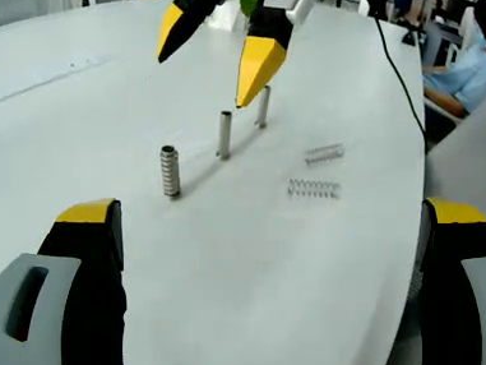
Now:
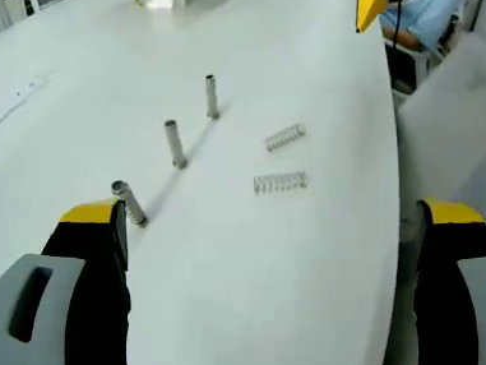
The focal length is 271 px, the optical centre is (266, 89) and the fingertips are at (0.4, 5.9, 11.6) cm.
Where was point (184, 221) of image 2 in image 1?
[217, 205]
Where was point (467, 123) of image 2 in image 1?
out of view
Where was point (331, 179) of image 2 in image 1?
[360, 196]
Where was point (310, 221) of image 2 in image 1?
[336, 229]
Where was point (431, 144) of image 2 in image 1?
[459, 185]
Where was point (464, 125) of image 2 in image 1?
out of view
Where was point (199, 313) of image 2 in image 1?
[213, 293]
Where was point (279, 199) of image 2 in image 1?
[310, 204]
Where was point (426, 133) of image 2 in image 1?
[454, 174]
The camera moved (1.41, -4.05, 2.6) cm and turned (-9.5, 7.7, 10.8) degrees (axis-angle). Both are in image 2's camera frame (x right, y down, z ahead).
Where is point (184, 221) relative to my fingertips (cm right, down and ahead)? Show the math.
In image 1: (217, 205)
Lens distortion: too large to triangulate
Estimated depth ≈ 21.6 cm
Right of the camera ≈ -7.4 cm
Down from the camera ≈ 11.9 cm
Offset = (right, down, depth) - fingertips = (-7.4, 11.9, 21.6) - (0.4, 5.9, 11.6) = (-7.8, 6.0, 10.0) cm
Between the fingers? no
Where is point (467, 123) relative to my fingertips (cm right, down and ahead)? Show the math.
In image 1: out of view, so can't triangulate
Estimated depth ≈ 23.4 cm
Right of the camera ≈ 21.8 cm
Down from the camera ≈ 3.7 cm
Offset = (right, down, depth) - fingertips = (21.8, 3.7, 23.4) - (0.4, 5.9, 11.6) = (21.4, -2.2, 11.8) cm
Between the fingers? no
